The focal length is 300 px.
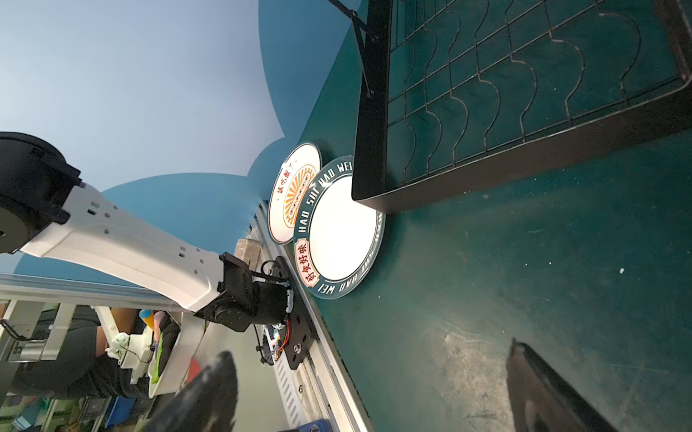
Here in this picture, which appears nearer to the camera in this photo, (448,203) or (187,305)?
(448,203)

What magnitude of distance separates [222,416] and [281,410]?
458mm

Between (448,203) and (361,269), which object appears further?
(361,269)

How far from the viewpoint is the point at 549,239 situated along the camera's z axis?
24.3 cm

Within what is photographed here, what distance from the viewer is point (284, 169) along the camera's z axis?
67.5 centimetres

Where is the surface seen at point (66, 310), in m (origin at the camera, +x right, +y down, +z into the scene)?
(-0.662, 0.207, 0.787)

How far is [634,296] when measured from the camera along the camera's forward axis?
0.643 feet

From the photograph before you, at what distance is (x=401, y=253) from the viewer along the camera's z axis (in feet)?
1.22

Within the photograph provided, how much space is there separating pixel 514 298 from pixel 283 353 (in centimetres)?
39.0

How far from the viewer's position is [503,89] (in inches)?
11.72

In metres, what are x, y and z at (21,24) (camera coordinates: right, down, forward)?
(-0.516, -0.287, 0.494)

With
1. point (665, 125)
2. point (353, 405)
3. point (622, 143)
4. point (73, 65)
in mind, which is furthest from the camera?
point (73, 65)

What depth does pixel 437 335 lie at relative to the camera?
307 mm

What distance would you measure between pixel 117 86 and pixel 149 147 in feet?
0.39

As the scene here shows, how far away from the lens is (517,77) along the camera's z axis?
288mm

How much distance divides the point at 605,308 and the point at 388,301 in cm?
21.1

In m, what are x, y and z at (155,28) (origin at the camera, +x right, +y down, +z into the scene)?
(-0.350, -0.325, 0.558)

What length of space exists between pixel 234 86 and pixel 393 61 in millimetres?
376

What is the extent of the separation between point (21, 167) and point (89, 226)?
73 mm

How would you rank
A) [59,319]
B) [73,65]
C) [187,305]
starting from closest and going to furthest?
1. [187,305]
2. [73,65]
3. [59,319]

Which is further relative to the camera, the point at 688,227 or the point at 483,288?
the point at 483,288

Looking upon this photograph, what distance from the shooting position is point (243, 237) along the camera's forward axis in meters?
0.83

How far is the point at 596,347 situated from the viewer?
207 millimetres
